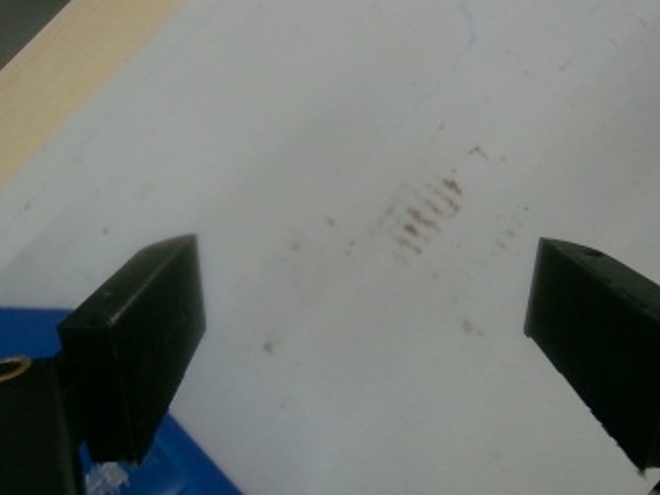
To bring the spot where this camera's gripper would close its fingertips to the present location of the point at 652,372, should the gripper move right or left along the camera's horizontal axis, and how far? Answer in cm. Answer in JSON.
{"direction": "right", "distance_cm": 4.3}

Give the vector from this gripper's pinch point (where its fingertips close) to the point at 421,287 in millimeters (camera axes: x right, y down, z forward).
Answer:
(59, 22, 212)

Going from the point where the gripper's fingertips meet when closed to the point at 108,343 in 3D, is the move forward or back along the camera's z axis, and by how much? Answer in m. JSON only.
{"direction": "back", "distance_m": 0.047}

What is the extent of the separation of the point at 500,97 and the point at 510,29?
0.057 metres

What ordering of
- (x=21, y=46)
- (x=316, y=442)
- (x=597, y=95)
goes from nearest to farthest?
(x=316, y=442) < (x=597, y=95) < (x=21, y=46)

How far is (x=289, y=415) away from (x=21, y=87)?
1.174 ft

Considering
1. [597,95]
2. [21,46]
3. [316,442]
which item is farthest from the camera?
[21,46]

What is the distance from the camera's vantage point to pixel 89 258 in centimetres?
33.9

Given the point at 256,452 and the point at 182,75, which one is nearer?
the point at 256,452

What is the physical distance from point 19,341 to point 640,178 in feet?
1.390

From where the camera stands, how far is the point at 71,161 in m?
0.350

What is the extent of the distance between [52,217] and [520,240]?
357mm

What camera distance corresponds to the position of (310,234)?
0.334 metres

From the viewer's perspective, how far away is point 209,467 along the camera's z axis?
309 mm

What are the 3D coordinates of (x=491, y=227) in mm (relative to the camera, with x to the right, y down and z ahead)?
(118, -14, 329)

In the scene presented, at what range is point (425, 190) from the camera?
0.335m

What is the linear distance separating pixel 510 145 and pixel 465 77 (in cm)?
6.3

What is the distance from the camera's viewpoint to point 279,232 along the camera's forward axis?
1.100 ft

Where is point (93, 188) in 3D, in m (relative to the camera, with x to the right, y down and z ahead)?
(-0.185, -0.046, 0.346)

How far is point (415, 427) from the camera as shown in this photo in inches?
12.37

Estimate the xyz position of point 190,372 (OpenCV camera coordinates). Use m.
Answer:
(-0.102, 0.091, 0.325)

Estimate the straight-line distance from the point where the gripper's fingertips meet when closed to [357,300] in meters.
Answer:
0.215

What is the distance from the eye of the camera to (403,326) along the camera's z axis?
0.323 m

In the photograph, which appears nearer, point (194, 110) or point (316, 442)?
point (316, 442)

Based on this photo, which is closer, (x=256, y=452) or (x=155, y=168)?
(x=256, y=452)

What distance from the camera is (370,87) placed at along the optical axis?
0.347 m

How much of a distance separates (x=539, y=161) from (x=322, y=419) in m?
0.246
